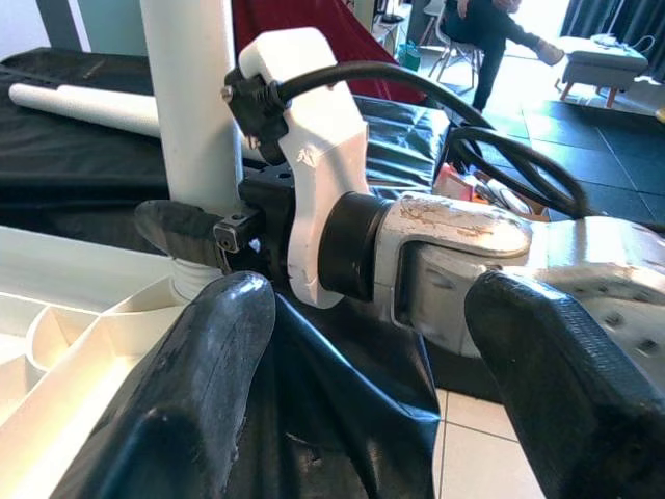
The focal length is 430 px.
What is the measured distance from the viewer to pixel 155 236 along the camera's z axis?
217 mm

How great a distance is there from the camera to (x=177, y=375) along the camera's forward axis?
0.200 feet

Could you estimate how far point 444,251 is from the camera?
0.17m

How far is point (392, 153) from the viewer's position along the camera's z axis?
17.61 inches

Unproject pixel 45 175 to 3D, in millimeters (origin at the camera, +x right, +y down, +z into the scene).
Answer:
(-247, -63, 357)

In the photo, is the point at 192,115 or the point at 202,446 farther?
the point at 192,115

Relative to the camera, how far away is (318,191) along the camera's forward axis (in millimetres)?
173

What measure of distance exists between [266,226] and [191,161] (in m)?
0.05

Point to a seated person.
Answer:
(488, 25)

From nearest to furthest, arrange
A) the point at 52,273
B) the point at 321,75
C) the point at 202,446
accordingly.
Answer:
the point at 202,446 < the point at 321,75 < the point at 52,273

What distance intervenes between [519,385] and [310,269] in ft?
0.38

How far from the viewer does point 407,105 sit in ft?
1.86

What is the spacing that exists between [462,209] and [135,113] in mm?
389

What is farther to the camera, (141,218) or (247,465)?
(141,218)

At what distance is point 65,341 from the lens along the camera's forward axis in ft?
0.69

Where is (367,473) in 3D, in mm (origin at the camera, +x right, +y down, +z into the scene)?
(12, 89, 167)

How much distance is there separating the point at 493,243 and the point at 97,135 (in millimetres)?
430

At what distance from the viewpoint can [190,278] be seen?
0.22 meters
